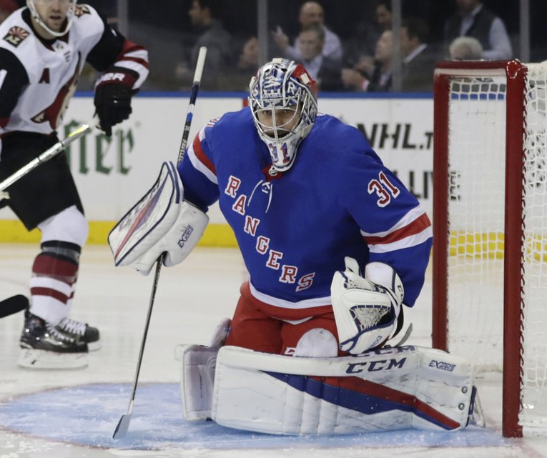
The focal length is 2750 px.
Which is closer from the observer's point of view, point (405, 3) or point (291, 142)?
point (291, 142)

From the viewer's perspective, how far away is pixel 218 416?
6156 mm

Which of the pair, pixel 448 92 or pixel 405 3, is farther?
pixel 405 3

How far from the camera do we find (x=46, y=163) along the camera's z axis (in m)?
8.11

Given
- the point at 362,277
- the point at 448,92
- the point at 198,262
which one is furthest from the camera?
the point at 198,262

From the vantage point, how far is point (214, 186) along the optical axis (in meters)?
6.61

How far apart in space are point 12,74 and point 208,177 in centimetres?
143

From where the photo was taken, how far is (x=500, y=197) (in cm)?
1003

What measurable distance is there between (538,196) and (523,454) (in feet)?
14.5

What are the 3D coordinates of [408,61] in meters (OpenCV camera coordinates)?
(0.67, -0.83, 13.63)

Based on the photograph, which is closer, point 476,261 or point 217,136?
point 217,136

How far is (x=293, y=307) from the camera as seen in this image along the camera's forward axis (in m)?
6.25

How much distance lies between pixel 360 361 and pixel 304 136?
51 centimetres

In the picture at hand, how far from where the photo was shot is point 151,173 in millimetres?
13865

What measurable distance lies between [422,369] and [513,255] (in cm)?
44

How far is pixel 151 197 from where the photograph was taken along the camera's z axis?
21.6 feet

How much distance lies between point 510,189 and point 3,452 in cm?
122

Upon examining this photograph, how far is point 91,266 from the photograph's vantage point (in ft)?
40.5

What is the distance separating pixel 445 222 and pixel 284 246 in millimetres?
1269

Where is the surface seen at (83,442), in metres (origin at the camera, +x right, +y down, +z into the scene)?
(-0.41, 0.47, 5.98)

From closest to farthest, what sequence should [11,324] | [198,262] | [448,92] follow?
[448,92], [11,324], [198,262]

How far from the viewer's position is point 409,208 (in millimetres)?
5891

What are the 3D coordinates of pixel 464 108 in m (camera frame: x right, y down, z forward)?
(0.67, -0.42, 9.64)
